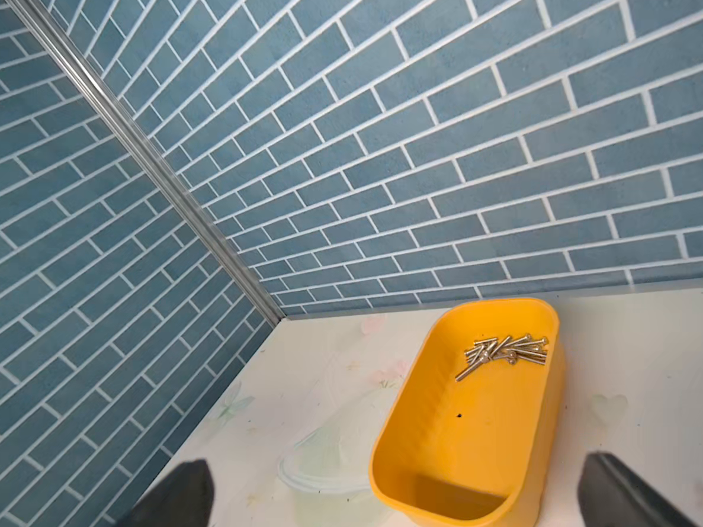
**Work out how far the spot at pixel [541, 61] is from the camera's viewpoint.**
That's 38.8 cm.

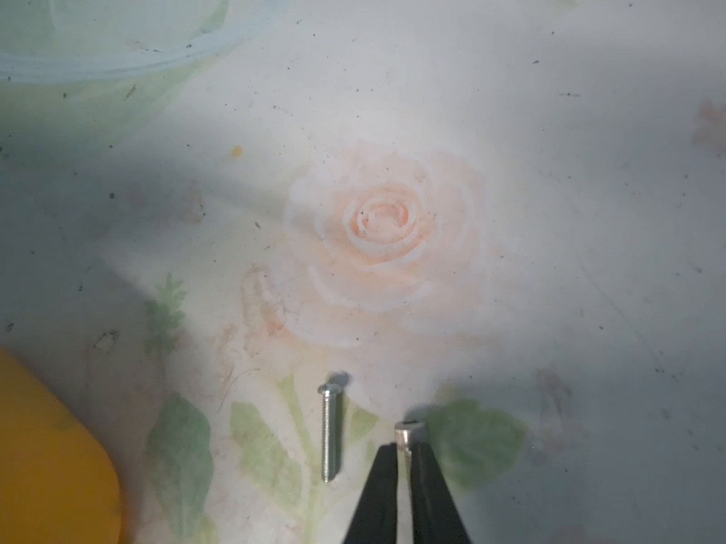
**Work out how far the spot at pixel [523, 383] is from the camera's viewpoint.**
That's 11.2 cm.

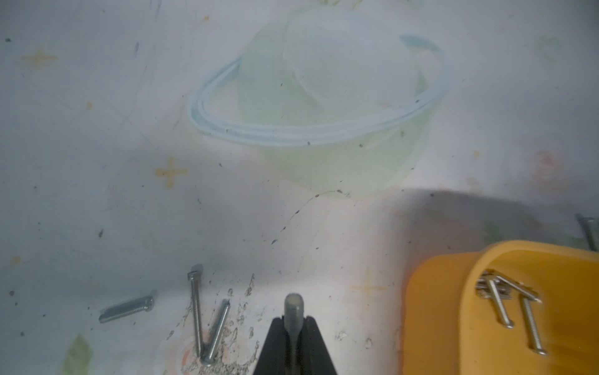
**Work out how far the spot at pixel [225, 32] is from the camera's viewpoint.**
That's 19.8 cm.

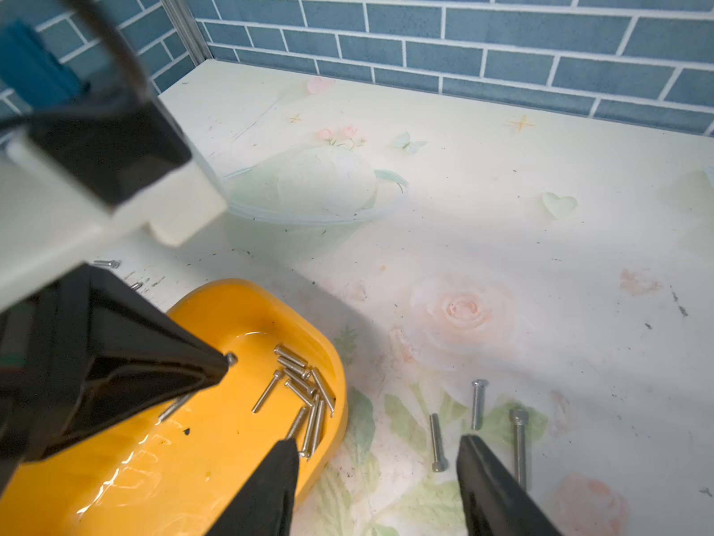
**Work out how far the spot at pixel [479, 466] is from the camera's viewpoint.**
That's 7.5 cm.

